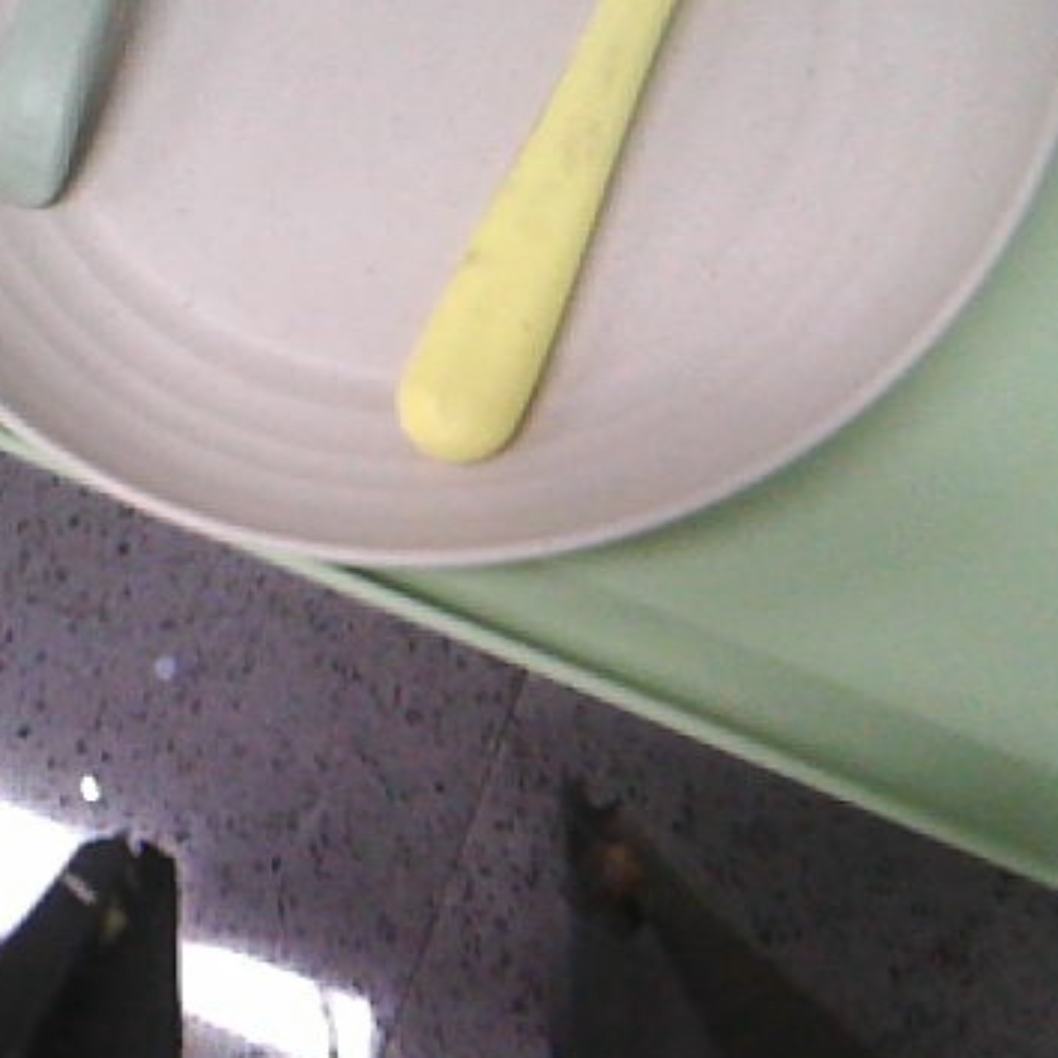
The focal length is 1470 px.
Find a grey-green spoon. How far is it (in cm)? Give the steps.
Pixel: (64, 34)
Opposite edges: (16, 4), (118, 38)
Apparent span = sqrt((118 - 16)^2 + (38 - 4)^2) = 108 px
Actual span ≈ 1.9 cm
Depth = focal length * actual span / apparent span = 1470 * 1.9 / 108 = 25.9 cm
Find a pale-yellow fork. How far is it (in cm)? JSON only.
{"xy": [581, 153], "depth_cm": 26.8}
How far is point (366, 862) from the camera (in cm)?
26.3
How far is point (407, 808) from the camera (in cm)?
26.4
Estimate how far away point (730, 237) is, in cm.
27.1
